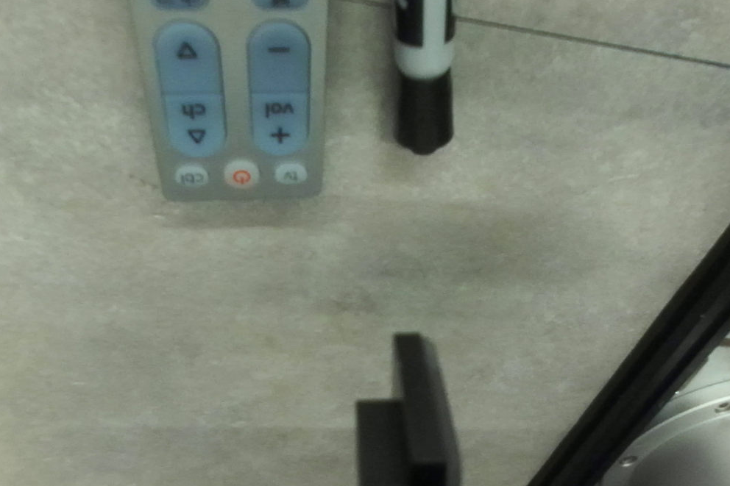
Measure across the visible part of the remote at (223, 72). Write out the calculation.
Actual size ~ 4.6 cm
Opposite edges: (143, 72), (325, 72)
Size in the image = 325 - 143 = 182 px
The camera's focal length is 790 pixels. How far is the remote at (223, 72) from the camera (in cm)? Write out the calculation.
Distance = focal length * actual size / size in the image = 790 * 4.6 / 182 = 20.0 cm
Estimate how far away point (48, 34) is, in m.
0.210
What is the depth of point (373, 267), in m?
0.293
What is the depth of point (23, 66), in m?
0.216
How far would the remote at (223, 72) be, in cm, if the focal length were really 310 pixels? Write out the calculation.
Distance = focal length * actual size / size in the image = 310 * 4.6 / 182 = 7.8 cm
